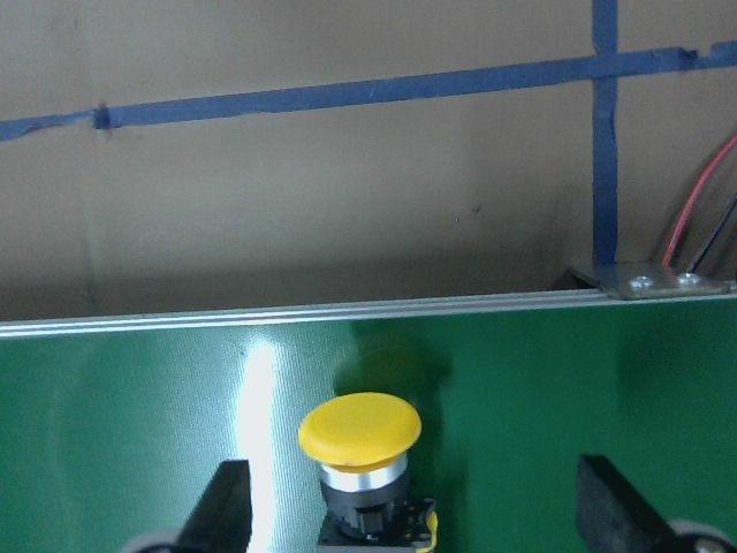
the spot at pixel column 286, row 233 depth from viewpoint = 10 in
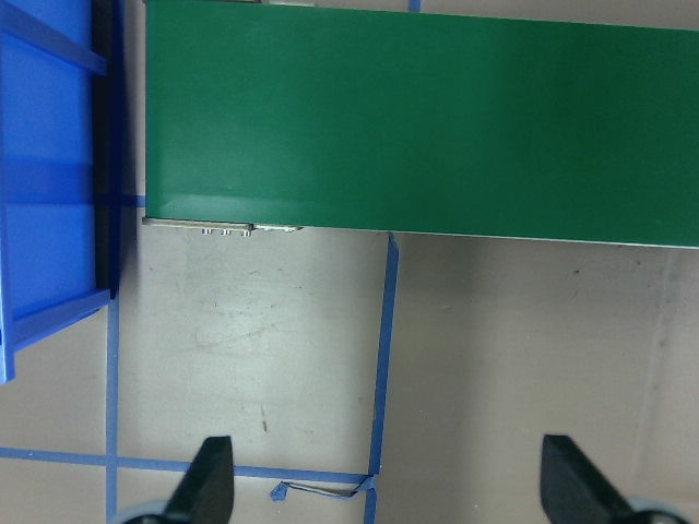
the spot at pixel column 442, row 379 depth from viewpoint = 18 in
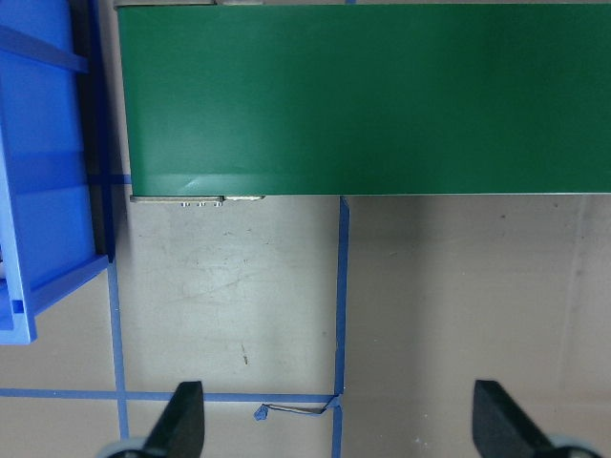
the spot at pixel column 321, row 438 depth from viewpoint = 19 in
